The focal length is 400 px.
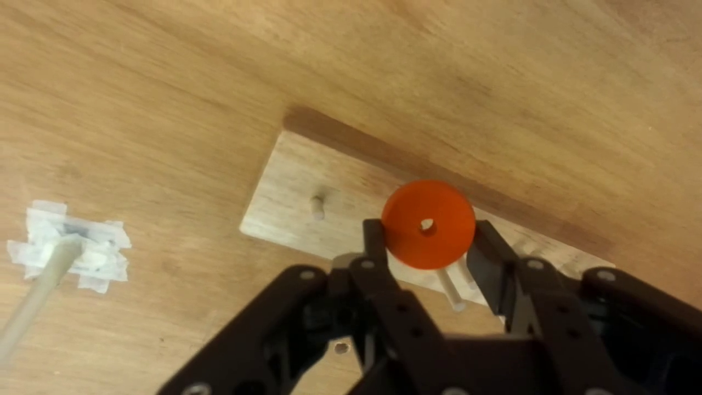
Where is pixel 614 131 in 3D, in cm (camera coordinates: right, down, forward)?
(13.5, -3.5, 20.8)

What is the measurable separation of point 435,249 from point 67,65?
15.4cm

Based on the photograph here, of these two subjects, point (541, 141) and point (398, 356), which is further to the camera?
point (541, 141)

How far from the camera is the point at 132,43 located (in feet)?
0.489

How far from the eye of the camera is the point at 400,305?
98 mm

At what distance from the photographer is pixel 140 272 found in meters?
0.198

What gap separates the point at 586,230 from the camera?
238mm

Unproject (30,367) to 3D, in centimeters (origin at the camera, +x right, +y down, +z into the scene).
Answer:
(-17.1, 9.0, 21.5)

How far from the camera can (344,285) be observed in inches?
4.85

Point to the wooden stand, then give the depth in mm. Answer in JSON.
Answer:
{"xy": [351, 214], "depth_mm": 199}

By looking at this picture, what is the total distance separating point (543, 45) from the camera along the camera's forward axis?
178mm

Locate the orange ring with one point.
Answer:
[428,202]

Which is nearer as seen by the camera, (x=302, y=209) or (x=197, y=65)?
(x=197, y=65)

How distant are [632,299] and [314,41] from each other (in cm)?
13.7

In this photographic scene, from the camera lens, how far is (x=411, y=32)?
0.541ft

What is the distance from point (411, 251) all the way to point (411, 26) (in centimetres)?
9.1

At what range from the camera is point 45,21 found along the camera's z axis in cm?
14.1

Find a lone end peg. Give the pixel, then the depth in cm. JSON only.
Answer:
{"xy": [317, 208], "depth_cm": 18.9}

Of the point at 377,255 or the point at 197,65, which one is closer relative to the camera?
the point at 377,255

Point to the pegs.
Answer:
[452, 289]

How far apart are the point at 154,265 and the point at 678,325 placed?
0.202 metres
